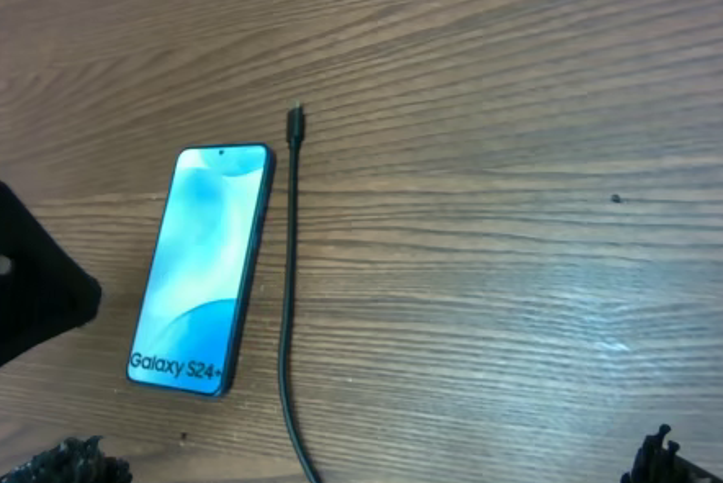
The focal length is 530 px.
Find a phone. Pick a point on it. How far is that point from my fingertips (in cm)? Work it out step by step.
Where the fingertips would meet: pixel (371, 471), depth: about 9.5 cm
Phone: pixel (202, 272), depth: about 32.5 cm
Ahead = object depth - fingertip depth = 32.5 - 9.5 = 23.0 cm
Right of the fingertips: about -10.4 cm
Down from the fingertips: about -3.7 cm
Distance = sqrt(ahead^2 + right^2 + down^2) = sqrt(23.0^2 + (-10.4)^2 + (-3.7)^2) = 25.5 cm
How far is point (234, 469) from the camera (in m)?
0.294
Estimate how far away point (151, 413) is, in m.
0.323
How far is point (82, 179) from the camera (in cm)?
39.8
